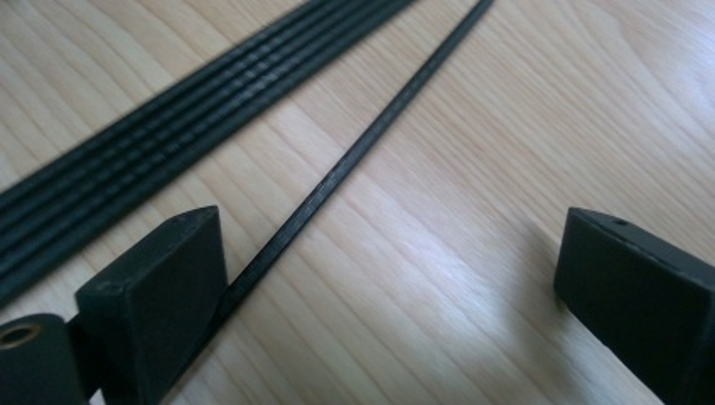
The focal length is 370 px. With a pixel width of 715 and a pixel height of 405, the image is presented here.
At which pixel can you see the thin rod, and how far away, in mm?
(363, 144), 110 mm

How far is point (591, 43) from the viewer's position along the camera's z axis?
0.12 metres

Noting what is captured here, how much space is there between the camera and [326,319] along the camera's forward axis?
3.69 inches

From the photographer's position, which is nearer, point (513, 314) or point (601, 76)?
point (513, 314)

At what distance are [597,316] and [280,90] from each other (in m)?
0.10

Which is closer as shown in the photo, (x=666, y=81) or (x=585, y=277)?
(x=585, y=277)

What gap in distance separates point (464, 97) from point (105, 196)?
110 millimetres

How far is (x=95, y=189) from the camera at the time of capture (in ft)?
0.34

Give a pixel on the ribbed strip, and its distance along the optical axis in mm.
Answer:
(152, 152), 106 mm

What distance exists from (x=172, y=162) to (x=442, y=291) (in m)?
0.08

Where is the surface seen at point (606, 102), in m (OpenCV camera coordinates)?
(0.080, -0.032, 0.116)

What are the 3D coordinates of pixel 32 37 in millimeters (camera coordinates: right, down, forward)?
(-111, -57, 125)

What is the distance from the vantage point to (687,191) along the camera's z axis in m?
0.10

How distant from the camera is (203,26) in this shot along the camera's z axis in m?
0.13

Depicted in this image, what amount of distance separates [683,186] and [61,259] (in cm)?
17.5

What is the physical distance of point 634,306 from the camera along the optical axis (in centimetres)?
6.5

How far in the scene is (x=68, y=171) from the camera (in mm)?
104

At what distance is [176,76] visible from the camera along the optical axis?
0.12 meters

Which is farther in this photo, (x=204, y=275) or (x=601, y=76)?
(x=601, y=76)
